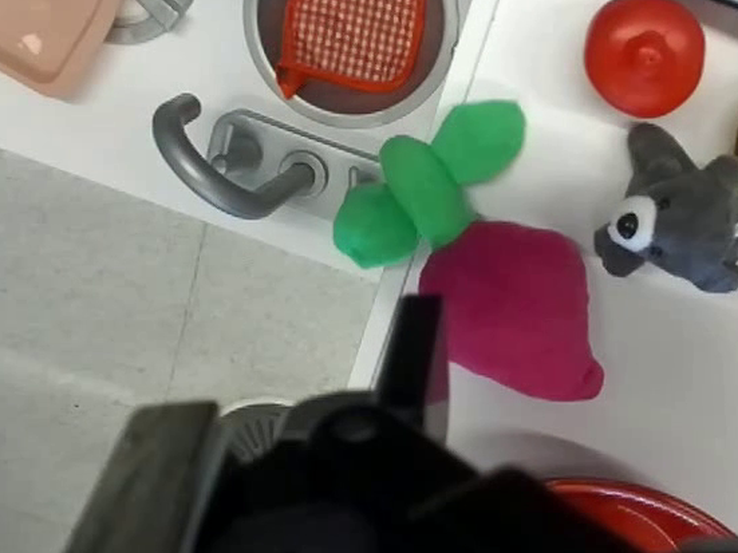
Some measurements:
### For the spot at pixel (552, 318) and the spot at pixel (220, 200), whose distance to the camera is larger?
the spot at pixel (220, 200)

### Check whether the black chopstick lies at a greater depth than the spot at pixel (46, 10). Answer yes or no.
not in this picture

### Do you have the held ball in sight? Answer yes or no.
no

